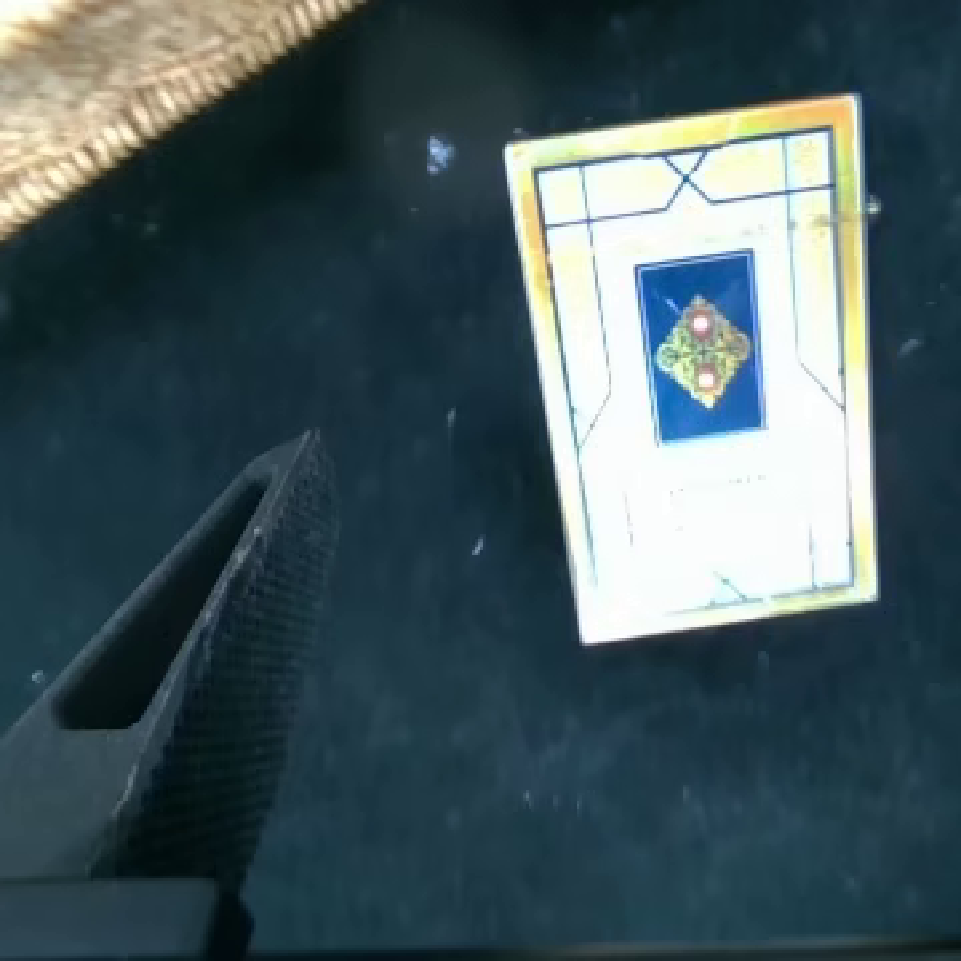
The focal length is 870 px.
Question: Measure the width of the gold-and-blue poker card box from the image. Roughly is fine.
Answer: 6 cm

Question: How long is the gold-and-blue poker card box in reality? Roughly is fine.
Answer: 9 cm

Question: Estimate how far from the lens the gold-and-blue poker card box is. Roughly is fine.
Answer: 15 cm

